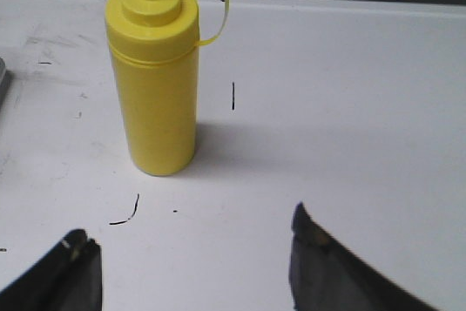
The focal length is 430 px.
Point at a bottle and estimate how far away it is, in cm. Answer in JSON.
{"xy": [151, 10], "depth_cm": 25.7}
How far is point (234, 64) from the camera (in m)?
0.471
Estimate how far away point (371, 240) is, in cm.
35.3
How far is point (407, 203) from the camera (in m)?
0.372
